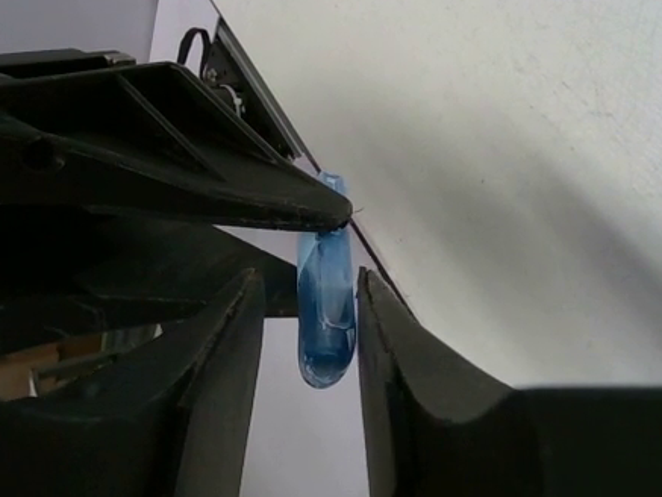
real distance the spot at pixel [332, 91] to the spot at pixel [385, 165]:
0.096 metres.
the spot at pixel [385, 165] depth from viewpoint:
0.486 metres.
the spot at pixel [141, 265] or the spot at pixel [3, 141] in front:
The spot at pixel [3, 141].
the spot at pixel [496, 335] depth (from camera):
0.417 metres.
